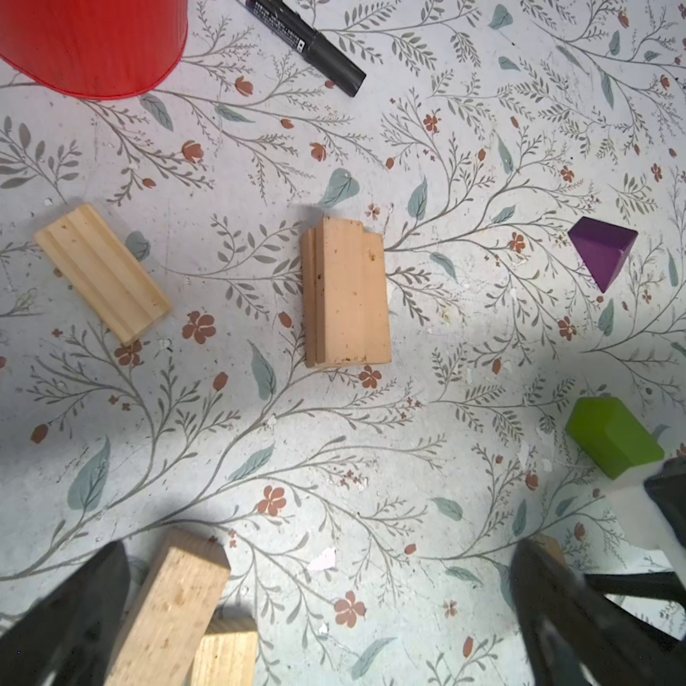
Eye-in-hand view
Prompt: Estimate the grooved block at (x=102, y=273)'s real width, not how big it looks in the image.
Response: 2.9 cm

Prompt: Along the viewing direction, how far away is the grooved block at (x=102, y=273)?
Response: 18.1 cm

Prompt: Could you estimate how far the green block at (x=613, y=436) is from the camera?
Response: 26.8 cm

